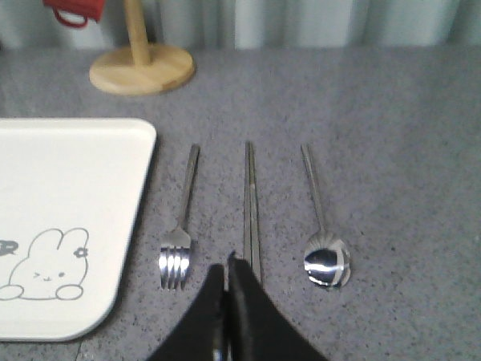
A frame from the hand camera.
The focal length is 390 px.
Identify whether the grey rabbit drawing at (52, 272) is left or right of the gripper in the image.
Left.
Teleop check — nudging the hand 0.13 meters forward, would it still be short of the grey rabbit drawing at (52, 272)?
Yes.
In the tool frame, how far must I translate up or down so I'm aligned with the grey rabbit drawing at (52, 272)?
Down: 0.107 meters.
